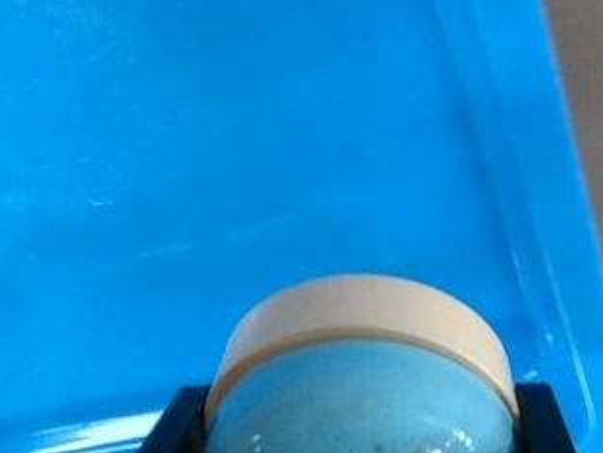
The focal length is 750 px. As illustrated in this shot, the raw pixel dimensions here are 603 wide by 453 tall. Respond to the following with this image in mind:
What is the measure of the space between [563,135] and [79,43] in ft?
0.426

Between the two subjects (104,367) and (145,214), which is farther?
(104,367)

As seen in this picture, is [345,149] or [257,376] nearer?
[257,376]

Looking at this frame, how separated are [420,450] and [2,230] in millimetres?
176

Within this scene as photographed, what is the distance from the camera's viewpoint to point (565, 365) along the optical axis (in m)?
0.206

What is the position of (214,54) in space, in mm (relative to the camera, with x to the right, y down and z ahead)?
(-23, -46, 200)

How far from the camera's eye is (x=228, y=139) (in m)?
0.214

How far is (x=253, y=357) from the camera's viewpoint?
134 mm

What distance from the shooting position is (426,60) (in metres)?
0.188

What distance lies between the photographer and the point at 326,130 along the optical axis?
20.5 centimetres

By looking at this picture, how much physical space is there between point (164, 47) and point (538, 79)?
0.100m

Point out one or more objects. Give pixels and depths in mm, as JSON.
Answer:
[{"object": "blue bell", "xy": [361, 450], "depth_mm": 118}]

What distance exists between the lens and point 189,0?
0.632 ft

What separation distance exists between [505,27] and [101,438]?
22.0 centimetres

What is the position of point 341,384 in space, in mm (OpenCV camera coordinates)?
(7, 25, 122)

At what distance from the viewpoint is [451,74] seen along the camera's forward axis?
0.189 meters

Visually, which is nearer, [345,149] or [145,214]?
[345,149]

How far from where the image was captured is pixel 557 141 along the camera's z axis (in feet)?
0.538
